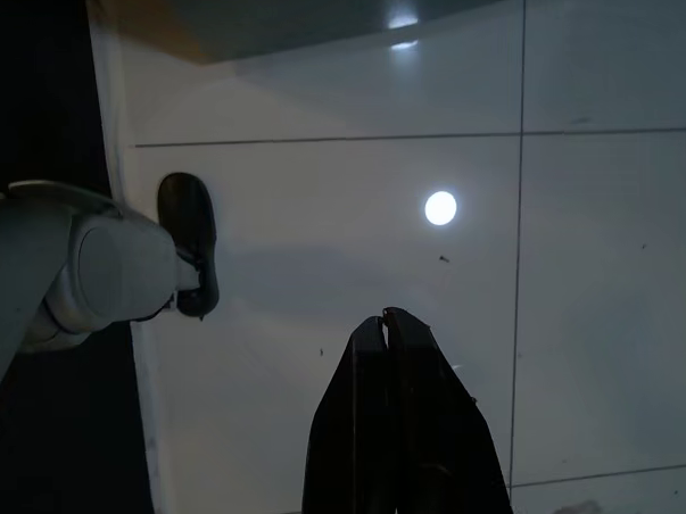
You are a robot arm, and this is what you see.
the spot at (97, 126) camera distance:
595 mm
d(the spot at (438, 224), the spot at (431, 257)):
50 mm
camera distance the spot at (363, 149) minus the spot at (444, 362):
555 mm
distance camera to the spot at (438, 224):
674 mm
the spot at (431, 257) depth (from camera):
681 mm
